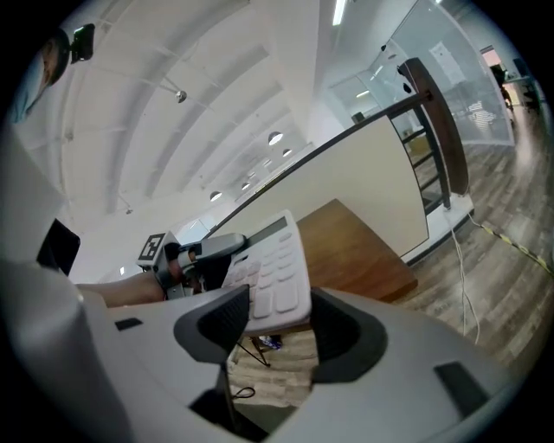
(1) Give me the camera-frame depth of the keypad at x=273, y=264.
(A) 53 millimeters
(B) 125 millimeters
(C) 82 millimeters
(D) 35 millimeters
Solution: (B)
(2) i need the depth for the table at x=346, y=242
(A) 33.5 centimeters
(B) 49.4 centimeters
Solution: (A)
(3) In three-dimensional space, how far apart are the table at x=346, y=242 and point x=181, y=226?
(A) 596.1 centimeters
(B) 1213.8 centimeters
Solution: (A)
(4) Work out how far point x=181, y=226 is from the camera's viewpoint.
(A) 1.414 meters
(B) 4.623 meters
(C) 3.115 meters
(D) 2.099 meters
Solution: (B)
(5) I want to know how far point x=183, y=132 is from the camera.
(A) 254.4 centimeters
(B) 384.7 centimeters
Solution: (A)
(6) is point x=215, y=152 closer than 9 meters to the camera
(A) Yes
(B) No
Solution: (A)
